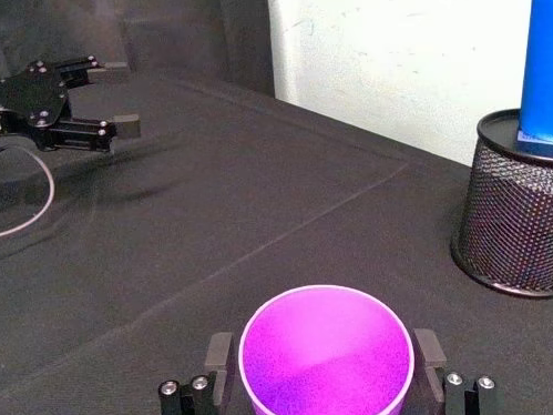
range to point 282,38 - 1014 mm
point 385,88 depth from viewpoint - 826 mm
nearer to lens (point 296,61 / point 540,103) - point 540,103
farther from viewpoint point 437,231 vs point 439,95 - point 439,95
